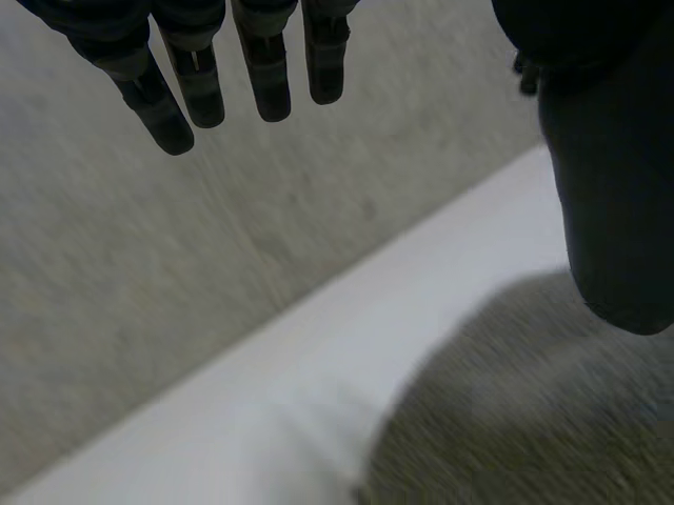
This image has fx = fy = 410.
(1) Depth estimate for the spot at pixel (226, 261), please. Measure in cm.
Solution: 60.8 cm.
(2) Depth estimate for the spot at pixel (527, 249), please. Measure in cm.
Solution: 44.6 cm.
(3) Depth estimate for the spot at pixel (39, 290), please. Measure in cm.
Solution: 51.0 cm.
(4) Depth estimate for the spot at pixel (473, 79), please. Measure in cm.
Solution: 80.1 cm.
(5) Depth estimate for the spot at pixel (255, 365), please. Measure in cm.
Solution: 50.1 cm.
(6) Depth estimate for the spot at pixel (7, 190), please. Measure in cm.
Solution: 49.6 cm.
